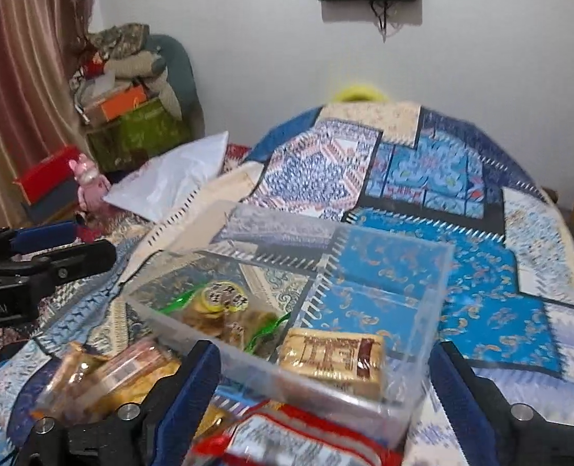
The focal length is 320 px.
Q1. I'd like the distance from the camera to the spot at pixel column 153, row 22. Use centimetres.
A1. 146.0

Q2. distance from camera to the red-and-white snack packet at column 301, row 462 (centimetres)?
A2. 14.5

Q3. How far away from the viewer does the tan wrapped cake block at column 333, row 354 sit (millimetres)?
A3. 206

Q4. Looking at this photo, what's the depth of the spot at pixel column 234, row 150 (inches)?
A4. 38.8

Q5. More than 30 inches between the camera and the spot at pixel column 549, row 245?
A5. no

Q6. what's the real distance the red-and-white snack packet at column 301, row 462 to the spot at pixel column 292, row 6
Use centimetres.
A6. 152.3

